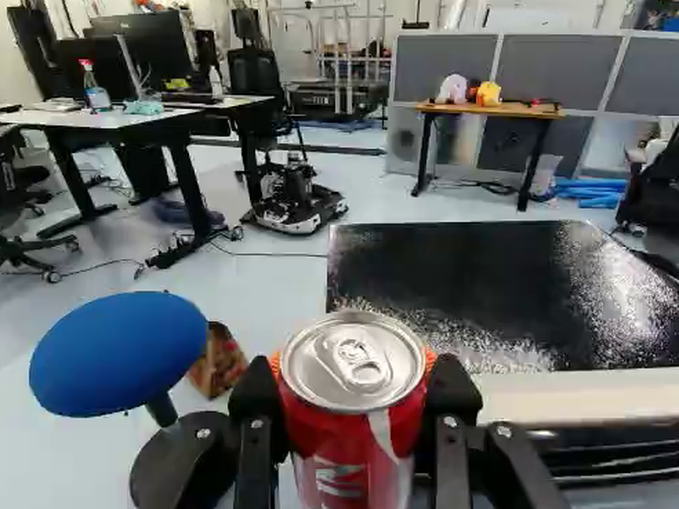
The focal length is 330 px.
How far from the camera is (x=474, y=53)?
8.965 ft

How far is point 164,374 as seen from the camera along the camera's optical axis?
23.87 inches

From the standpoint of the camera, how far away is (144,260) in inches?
82.34

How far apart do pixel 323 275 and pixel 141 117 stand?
1180 millimetres

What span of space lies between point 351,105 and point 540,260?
211.68 inches

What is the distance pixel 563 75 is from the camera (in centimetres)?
259.4

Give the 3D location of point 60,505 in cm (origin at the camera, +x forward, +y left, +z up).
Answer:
(87.9, 80.2, -71.7)

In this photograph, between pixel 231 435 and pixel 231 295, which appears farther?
pixel 231 295

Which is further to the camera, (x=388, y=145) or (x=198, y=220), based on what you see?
(x=388, y=145)

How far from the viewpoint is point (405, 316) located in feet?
1.218

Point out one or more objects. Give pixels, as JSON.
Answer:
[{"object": "red drink can", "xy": [352, 475]}]

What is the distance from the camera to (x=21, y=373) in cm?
132.6

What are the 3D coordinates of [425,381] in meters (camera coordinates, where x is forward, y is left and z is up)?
(0.134, -0.037, -0.054)

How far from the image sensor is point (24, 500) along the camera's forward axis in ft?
2.932

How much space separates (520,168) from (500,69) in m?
0.809

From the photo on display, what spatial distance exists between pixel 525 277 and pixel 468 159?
9.594ft

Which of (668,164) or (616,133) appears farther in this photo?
(616,133)

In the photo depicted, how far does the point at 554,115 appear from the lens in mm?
2335
